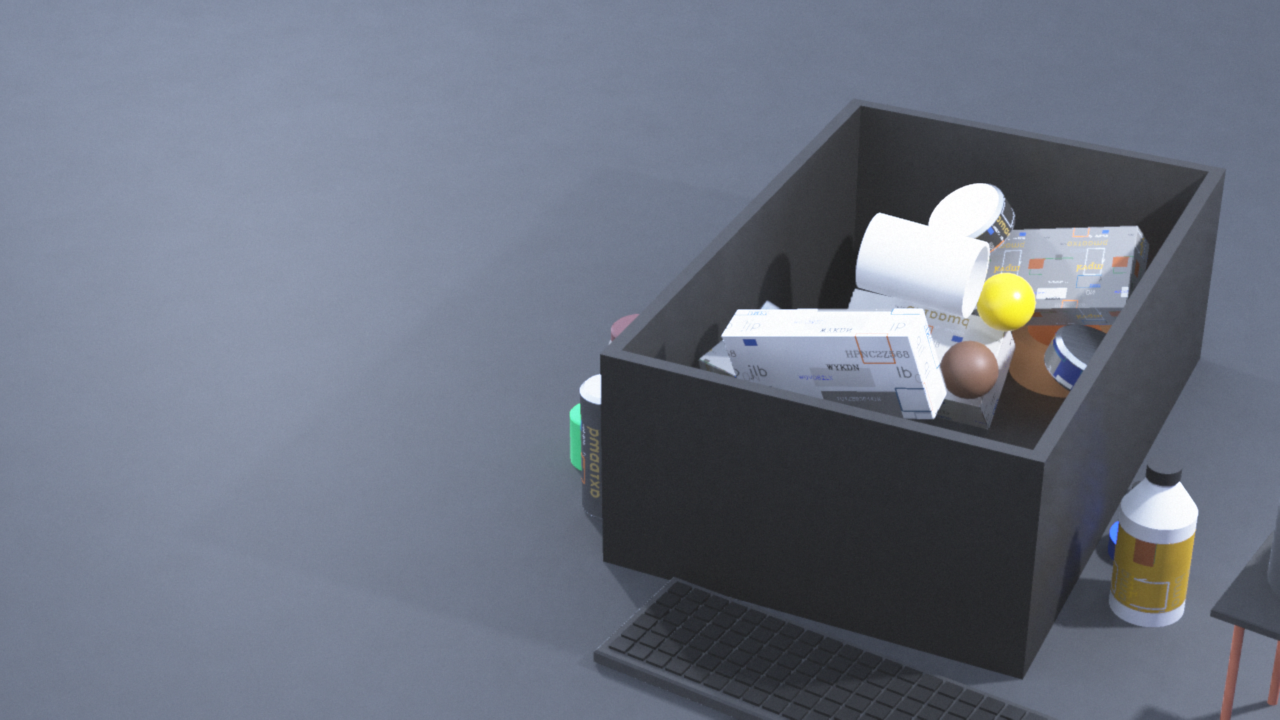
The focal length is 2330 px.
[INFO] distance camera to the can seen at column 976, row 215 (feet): 7.7
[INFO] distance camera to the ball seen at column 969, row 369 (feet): 7.3
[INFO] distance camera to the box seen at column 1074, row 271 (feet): 7.6
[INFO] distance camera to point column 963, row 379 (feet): 7.3
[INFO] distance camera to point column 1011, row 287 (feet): 7.4
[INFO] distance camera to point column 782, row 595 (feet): 6.8
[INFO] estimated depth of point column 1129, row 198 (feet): 7.8
